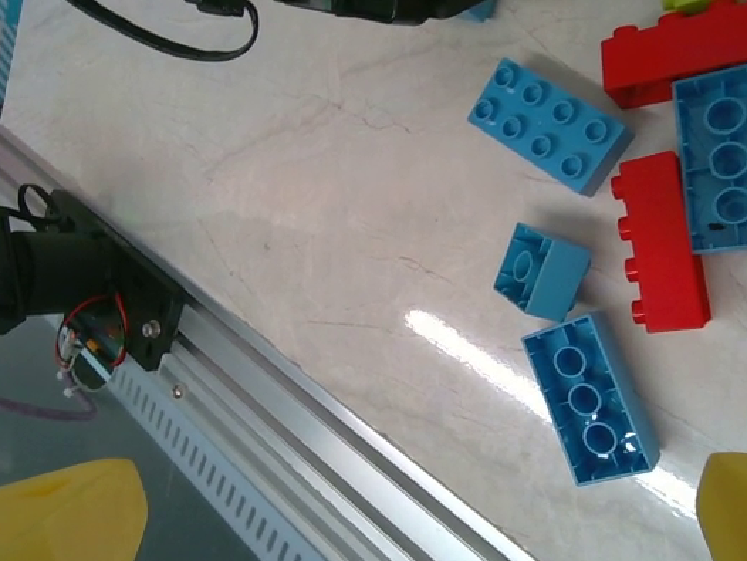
Out of the red lego at pixel (x=730, y=34) and the small blue lego at pixel (x=604, y=428), closest to the camera is the red lego.
The straight-line distance between the red lego at pixel (x=730, y=34) and the small blue lego at pixel (x=604, y=428) is 15.1 centimeters.
Tip to tip, the small blue lego at pixel (x=604, y=428) measures about 6.3 centimeters.
Edge to edge, the small blue lego at pixel (x=604, y=428) spans 3.4 centimeters.
